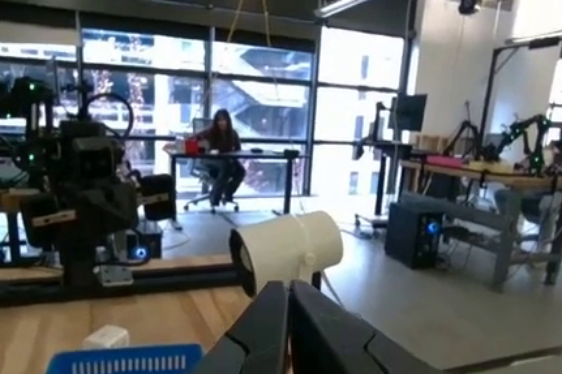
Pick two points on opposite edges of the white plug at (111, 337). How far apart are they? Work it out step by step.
Real size ≈ 4.9 cm
Edge pixels: (88, 337), (128, 337)
Size in the image = 128 - 88 = 40 px
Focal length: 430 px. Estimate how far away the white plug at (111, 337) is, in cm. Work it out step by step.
Distance from the camera = focal length · real size / size in the image = 430 · 4.9 / 40 = 52.7 cm
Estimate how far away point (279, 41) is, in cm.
454.8
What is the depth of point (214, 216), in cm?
423.2
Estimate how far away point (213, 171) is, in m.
4.315
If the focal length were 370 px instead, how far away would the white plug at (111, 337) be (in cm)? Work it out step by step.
Distance from the camera = focal length · real size / size in the image = 370 · 4.9 / 40 = 45.3 cm
